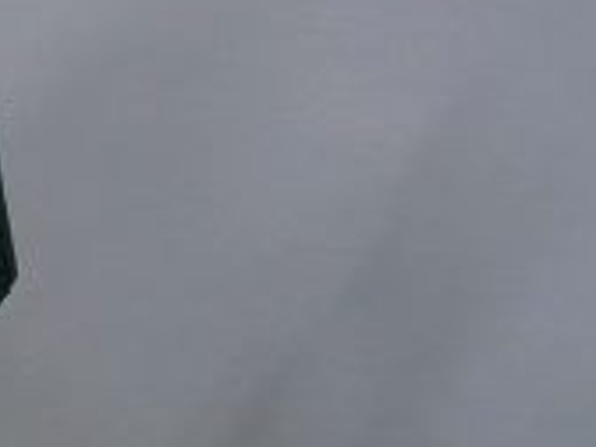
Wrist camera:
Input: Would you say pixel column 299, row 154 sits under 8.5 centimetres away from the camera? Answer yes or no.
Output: No
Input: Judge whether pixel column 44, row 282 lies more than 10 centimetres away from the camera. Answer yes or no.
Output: Yes
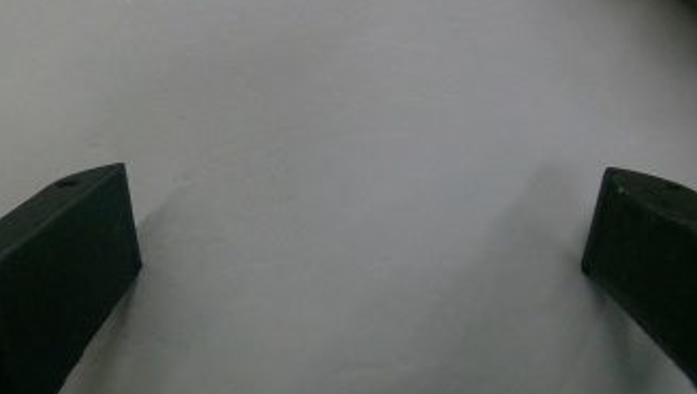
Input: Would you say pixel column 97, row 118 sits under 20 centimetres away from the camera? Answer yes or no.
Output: Yes
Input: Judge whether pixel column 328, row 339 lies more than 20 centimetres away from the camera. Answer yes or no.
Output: No
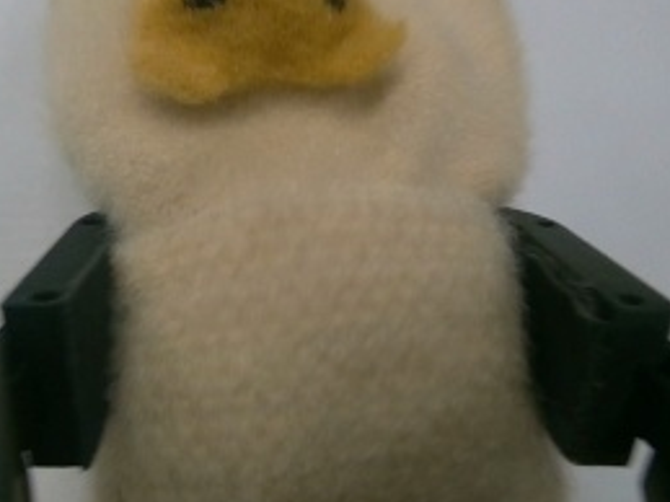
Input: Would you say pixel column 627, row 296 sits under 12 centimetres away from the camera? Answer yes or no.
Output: Yes
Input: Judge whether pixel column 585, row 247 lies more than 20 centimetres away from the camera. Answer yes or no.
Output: No
